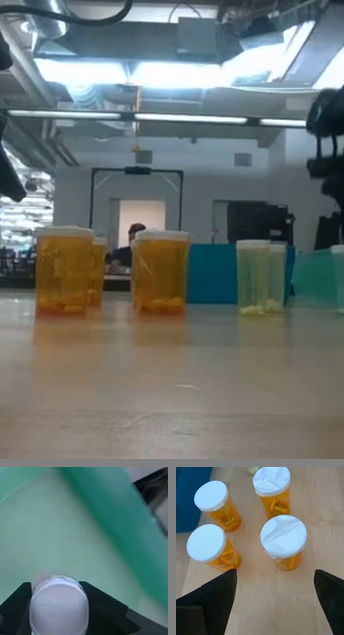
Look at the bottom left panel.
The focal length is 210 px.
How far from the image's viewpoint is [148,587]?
0.22m

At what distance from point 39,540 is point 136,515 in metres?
0.08

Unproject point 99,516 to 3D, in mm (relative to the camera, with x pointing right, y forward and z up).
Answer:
(13, 201, 31)

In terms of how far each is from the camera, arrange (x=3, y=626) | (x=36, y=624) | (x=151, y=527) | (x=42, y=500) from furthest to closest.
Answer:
(x=42, y=500) → (x=151, y=527) → (x=36, y=624) → (x=3, y=626)

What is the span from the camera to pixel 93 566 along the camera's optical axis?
20.7cm

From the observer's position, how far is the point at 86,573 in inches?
8.02

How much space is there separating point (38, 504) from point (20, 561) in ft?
0.17

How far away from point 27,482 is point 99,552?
0.301ft

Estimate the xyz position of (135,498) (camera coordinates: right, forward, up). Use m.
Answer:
(0.034, 0.156, 0.036)

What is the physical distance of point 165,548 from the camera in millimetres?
168

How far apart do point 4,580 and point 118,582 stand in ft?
0.36

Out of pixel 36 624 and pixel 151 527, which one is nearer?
pixel 36 624

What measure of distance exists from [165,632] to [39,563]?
0.14m

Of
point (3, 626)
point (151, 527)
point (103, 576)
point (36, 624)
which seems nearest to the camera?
point (3, 626)

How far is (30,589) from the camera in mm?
93

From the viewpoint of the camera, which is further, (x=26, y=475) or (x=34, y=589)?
(x=26, y=475)

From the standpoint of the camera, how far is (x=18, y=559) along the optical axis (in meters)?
0.18

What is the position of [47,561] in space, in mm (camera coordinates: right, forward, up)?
(-33, 189, -10)

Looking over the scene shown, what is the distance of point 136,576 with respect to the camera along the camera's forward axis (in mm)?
223

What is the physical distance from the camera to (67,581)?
88mm

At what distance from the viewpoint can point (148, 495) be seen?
0.21 m

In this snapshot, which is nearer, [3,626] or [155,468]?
[3,626]
